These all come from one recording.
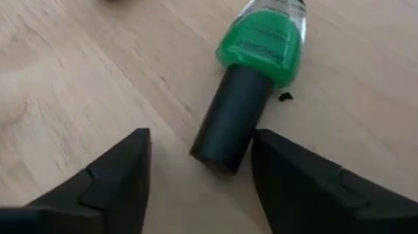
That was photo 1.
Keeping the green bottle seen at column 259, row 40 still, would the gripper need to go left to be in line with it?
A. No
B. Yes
A
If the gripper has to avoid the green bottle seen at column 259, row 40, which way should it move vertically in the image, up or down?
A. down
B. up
A
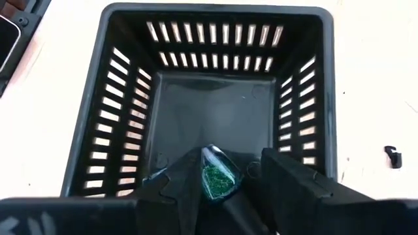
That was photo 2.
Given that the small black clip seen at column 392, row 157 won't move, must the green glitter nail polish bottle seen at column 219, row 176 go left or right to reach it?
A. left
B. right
B
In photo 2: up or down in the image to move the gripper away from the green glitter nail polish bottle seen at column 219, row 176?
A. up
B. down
A
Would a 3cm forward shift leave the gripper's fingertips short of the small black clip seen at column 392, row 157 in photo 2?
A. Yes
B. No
B
